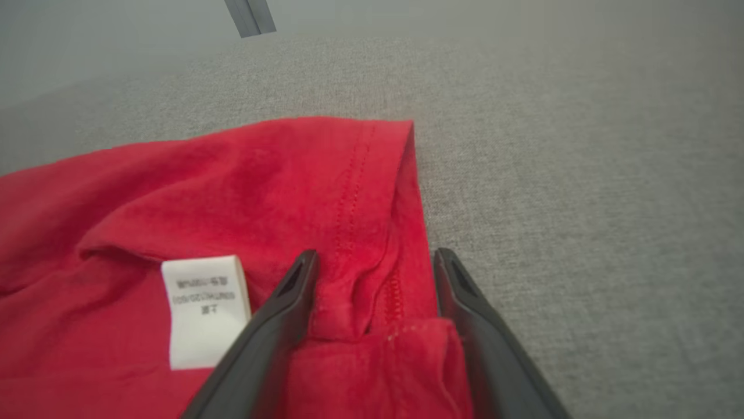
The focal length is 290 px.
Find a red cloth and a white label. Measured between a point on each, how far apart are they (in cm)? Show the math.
Red cloth: at (269, 190), depth ~ 10.4 cm
White label: at (205, 281), depth ~ 7.8 cm
Difference across the image ~ 3.0 cm
Depth difference = 10.4 - 7.8 = 2.6 cm
Distance = sqrt(difference across the image**2 + depth difference**2) = sqrt(3.0**2 + 2.6**2) = 4.0 cm
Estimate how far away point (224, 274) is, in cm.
7.8
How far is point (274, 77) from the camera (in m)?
0.19
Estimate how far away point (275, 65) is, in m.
0.20
